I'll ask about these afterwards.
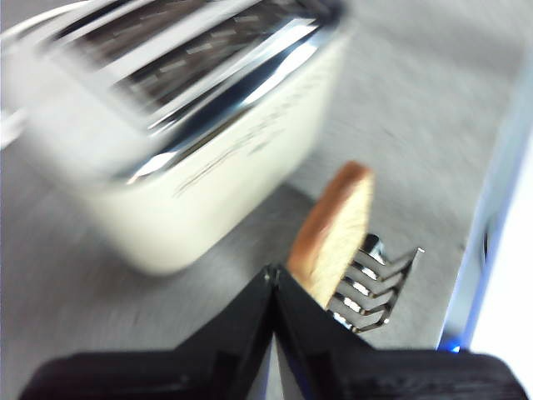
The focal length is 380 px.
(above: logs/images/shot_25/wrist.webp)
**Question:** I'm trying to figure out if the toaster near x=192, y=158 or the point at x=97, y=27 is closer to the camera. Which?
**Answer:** The toaster near x=192, y=158

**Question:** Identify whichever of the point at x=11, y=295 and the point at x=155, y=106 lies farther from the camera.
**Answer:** The point at x=11, y=295

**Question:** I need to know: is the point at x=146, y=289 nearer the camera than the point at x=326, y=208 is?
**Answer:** No

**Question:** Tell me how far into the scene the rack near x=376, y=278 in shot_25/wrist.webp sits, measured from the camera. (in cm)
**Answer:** Around 38.1 centimetres

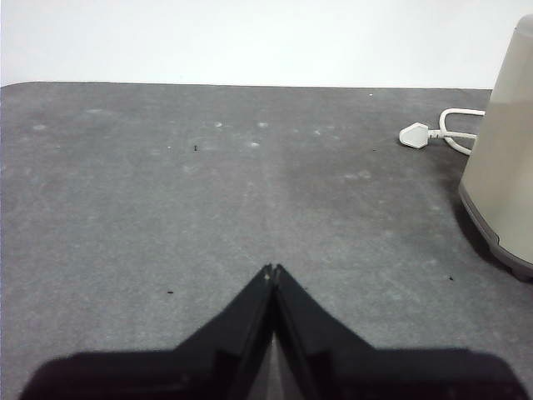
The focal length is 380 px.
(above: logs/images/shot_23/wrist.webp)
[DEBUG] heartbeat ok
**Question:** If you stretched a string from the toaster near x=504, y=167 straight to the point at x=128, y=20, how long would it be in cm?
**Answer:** Around 61.9 centimetres

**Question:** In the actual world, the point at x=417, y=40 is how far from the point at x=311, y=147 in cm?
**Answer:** Around 37.5 centimetres

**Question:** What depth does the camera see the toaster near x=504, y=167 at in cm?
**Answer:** Around 30.2 centimetres

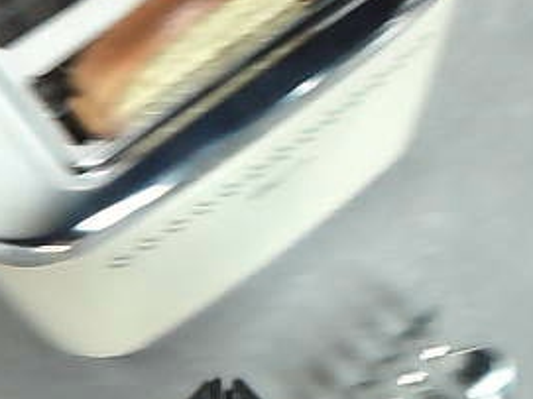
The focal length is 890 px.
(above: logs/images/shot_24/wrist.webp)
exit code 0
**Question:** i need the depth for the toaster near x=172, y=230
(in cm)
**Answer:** Around 35.8 centimetres

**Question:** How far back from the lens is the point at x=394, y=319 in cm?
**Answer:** Around 49.5 centimetres

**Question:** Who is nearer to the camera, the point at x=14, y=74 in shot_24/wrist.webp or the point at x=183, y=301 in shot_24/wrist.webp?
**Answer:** The point at x=14, y=74 in shot_24/wrist.webp

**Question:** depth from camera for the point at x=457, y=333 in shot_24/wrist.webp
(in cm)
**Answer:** Around 49.2 centimetres

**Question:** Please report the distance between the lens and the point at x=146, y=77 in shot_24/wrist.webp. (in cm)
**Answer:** Around 31.7 centimetres

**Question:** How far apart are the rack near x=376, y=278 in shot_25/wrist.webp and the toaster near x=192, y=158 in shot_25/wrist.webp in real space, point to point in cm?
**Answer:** Around 23.6 centimetres

